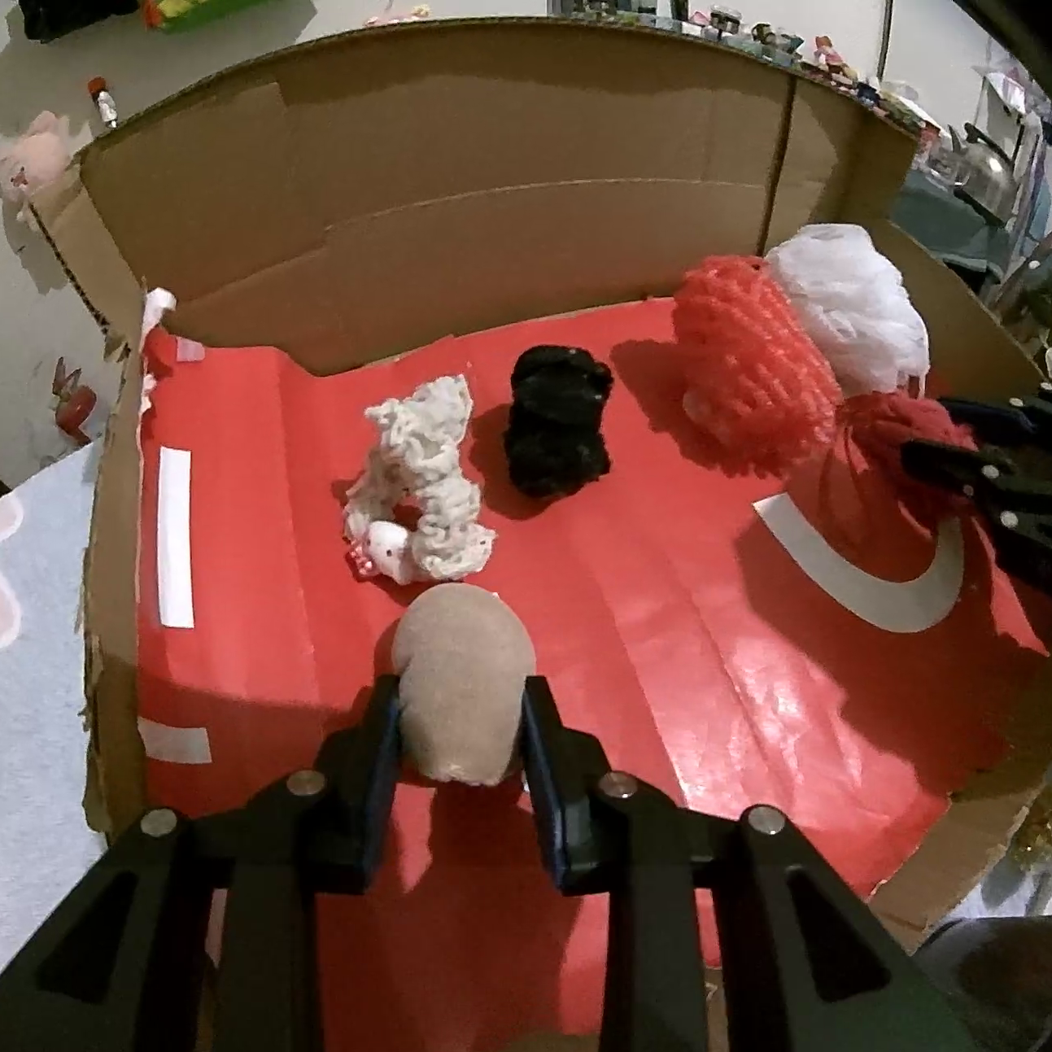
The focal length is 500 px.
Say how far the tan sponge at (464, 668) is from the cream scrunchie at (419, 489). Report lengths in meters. They're about 0.048 m apart.
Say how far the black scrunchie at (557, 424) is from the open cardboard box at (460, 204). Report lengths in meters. They're about 0.094 m apart.
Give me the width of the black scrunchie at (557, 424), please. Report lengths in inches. Close to 1.1 in.
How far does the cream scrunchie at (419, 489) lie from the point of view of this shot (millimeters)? Close to 127 mm.
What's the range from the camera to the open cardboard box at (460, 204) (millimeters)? Around 146 mm.
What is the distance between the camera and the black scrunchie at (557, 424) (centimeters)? Around 13.9 cm.
